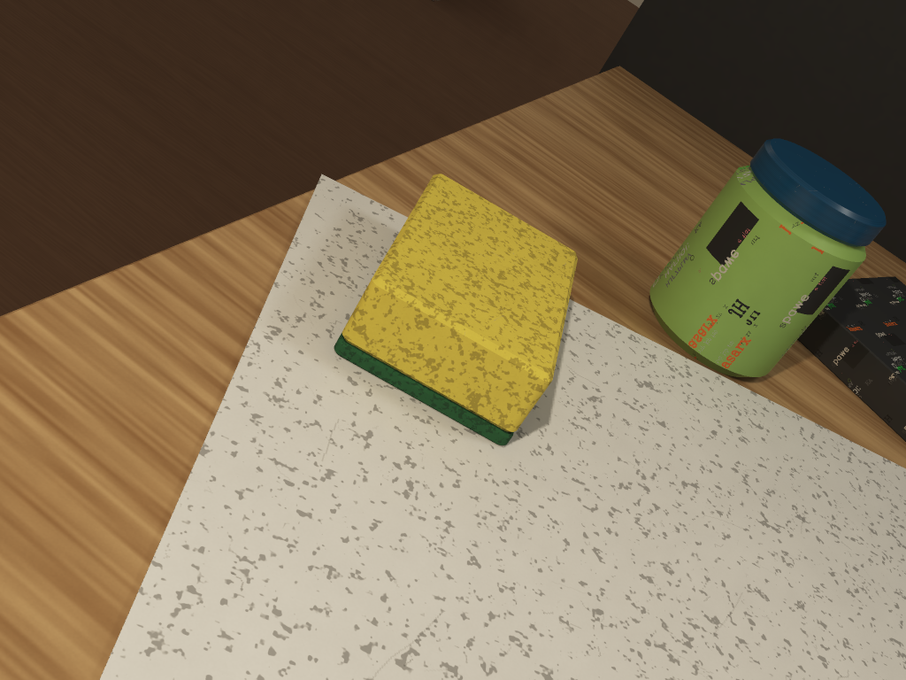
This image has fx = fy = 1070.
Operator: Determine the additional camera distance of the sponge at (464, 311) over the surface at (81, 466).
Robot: approximately 0.085 m
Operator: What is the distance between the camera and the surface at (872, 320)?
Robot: approximately 0.620 m
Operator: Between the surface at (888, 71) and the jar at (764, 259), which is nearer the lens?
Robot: the jar at (764, 259)
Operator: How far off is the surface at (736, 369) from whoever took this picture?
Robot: approximately 0.516 m
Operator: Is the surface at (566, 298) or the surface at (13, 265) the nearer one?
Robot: the surface at (566, 298)
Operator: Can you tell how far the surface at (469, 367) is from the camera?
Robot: approximately 0.367 m
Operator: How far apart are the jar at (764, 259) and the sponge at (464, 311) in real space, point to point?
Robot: approximately 0.182 m
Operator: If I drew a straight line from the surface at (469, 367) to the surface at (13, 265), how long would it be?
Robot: approximately 1.209 m
